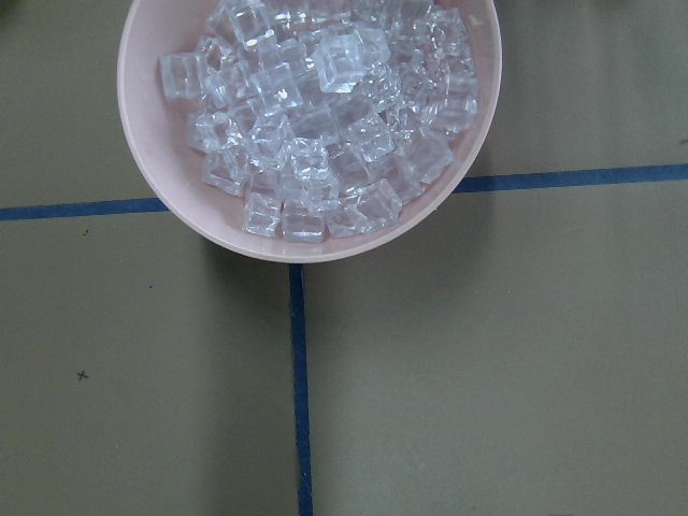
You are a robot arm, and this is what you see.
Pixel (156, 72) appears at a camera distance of 29.4 cm.
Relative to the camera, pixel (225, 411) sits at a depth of 35.9 cm.
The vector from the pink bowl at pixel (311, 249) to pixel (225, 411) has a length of 15.6 cm.
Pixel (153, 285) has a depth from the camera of 36.8 cm.
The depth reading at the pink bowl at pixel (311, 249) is 27.9 cm.
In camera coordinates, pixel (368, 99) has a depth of 28.7 cm.
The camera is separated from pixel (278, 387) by 35.4 cm.
